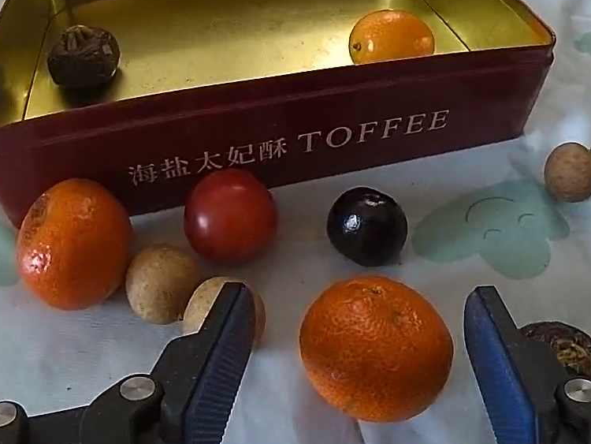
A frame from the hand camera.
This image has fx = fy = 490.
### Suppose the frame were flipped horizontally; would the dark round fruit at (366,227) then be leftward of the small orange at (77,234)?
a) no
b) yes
b

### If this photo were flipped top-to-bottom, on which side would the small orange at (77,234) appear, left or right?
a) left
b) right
a

